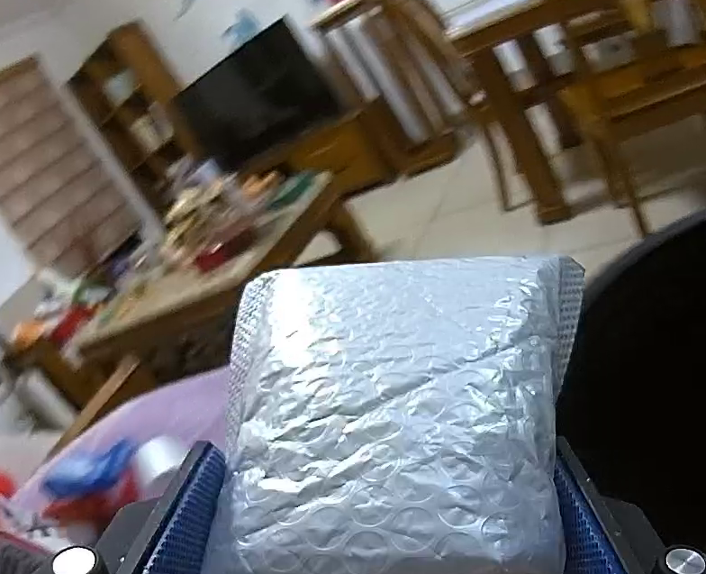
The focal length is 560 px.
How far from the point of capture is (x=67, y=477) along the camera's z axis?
358 millimetres

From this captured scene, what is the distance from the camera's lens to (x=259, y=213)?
2175 millimetres

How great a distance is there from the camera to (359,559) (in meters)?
0.094

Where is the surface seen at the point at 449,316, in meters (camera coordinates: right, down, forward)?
(0.023, 0.007, 0.132)

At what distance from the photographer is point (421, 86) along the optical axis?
316.0 cm

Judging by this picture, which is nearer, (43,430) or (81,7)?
(43,430)

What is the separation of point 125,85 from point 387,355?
4474 millimetres

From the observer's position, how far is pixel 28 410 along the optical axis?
3.246 meters

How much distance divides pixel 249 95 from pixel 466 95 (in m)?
1.976

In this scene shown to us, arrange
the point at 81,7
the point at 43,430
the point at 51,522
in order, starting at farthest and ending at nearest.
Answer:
1. the point at 81,7
2. the point at 43,430
3. the point at 51,522

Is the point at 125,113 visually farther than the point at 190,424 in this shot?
Yes

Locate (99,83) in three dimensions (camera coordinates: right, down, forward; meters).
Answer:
(-2.006, -1.624, 3.901)

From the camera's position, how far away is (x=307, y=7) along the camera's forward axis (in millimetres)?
3386

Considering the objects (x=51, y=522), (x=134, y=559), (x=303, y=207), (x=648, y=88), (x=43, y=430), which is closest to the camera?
(x=134, y=559)

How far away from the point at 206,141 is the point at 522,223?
8.784 ft

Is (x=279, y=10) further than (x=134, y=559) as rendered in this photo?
Yes

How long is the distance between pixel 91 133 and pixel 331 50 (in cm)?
238.4

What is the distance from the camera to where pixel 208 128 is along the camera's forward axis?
3.825 m

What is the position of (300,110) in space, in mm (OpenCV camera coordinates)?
(-339, -1126, 3442)

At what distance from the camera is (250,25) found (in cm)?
360.7

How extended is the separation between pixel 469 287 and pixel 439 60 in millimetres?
2033

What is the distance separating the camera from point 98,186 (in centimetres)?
418.7

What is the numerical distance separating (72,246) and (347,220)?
2589 mm
